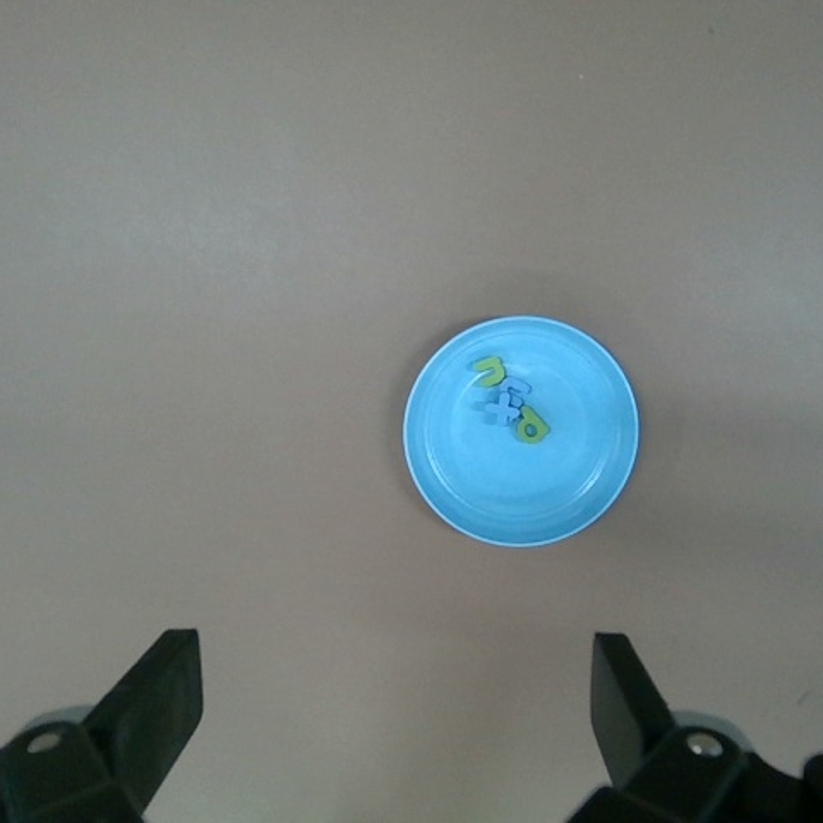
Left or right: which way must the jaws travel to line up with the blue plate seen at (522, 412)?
right
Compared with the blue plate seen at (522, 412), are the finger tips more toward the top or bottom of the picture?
bottom
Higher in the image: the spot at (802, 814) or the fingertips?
the fingertips
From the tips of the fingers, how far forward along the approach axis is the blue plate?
41.7 centimeters
